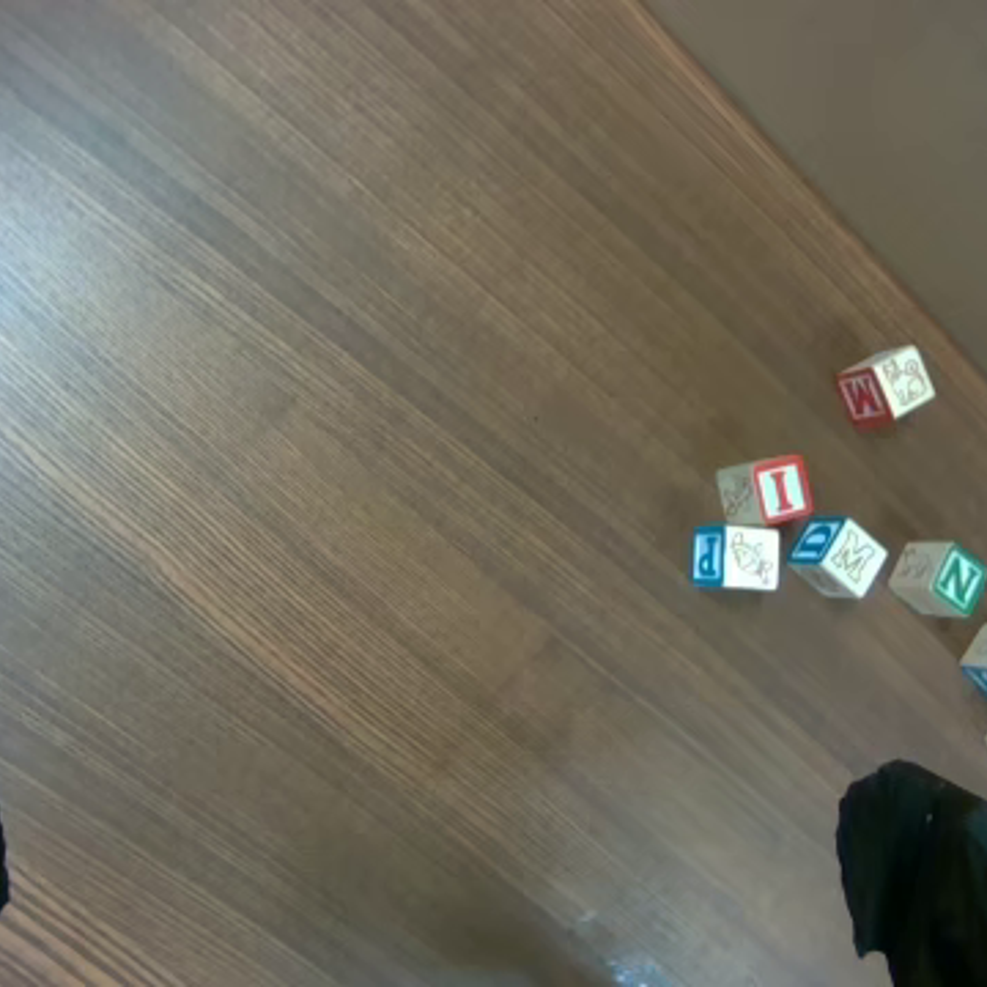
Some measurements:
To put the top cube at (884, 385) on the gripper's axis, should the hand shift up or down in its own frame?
Down

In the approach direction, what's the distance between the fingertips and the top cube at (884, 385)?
36.8 centimetres

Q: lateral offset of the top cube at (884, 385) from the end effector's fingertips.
Right by 23.0 centimetres

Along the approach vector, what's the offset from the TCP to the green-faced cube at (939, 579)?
32.5 centimetres

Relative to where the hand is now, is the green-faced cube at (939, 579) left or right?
Right

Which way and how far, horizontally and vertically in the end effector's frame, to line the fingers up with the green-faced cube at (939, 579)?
Right by 25.9 centimetres; down by 17.0 centimetres

